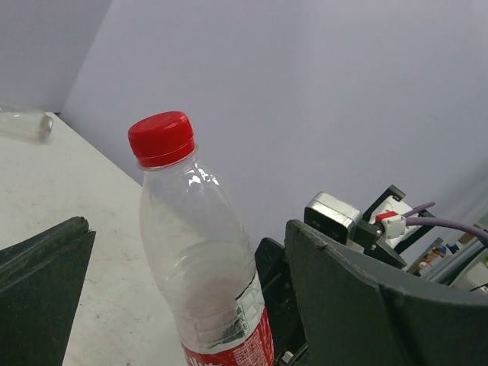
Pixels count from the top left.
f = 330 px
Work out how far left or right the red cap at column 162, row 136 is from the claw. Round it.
Should be 1 centimeter to the left.
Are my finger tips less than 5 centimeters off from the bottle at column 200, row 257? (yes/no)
Yes
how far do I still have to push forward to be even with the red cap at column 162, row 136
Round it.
Roughly 3 centimeters.
